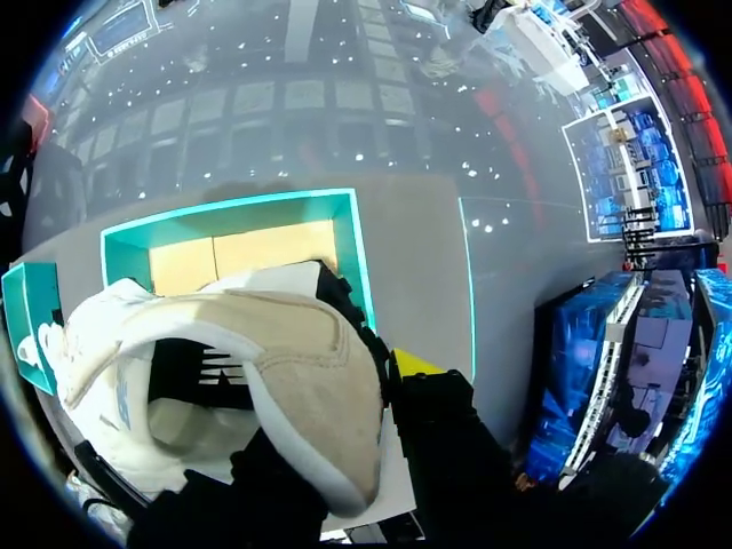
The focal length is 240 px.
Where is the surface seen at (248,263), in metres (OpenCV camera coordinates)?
(-0.201, 0.001, 0.363)

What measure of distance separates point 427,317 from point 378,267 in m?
0.146

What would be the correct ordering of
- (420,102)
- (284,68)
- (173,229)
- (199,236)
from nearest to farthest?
(173,229) → (199,236) → (284,68) → (420,102)

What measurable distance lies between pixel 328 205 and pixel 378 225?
0.470 feet

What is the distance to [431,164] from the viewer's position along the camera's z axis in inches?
19.10

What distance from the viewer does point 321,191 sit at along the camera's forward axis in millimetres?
272

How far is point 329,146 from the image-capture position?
0.417m

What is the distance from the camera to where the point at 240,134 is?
36.1cm

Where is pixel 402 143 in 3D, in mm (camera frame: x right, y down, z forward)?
(65, -251, 464)

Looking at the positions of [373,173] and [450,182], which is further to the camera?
[450,182]

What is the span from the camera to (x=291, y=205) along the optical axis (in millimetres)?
284

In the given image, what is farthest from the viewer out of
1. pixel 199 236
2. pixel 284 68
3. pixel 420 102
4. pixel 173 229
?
pixel 420 102

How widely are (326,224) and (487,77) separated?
0.787 meters

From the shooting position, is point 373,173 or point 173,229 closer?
point 173,229

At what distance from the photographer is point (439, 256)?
483 mm

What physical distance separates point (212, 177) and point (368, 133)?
0.315 m

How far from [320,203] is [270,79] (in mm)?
354

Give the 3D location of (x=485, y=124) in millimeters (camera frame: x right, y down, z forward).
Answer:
(329, -400, 558)

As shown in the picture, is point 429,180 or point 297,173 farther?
point 429,180

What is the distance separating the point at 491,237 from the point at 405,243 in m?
0.320

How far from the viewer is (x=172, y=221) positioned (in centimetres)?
22.5

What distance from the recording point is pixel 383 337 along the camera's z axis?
1.453ft

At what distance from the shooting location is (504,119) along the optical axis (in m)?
0.595
